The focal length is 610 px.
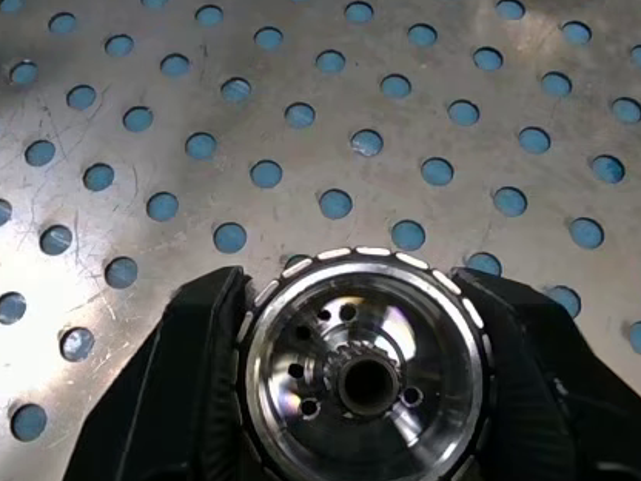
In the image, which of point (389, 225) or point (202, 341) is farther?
point (389, 225)

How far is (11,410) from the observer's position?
106 millimetres

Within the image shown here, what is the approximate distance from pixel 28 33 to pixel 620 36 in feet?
0.464

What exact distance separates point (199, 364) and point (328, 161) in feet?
0.226

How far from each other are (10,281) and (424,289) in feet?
0.260

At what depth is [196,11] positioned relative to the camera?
0.476ft

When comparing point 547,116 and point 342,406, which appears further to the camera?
point 547,116

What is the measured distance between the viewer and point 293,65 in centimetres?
14.0

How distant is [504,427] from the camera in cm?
8.0

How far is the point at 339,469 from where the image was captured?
0.090 metres

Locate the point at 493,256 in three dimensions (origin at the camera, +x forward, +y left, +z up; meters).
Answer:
(0.124, -0.034, -0.003)

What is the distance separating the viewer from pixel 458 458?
0.291ft

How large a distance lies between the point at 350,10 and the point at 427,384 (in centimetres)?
9.8

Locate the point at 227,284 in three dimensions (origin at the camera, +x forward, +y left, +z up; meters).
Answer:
(0.092, 0.014, -0.007)

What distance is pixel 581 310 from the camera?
4.76 inches

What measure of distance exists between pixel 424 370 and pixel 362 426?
1.3 centimetres

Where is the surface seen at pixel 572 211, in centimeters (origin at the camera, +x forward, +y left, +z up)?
(12.9, -5.1, 0.6)

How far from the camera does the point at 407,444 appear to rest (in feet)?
0.300

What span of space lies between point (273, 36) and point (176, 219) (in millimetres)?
52

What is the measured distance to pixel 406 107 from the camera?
13.7 cm
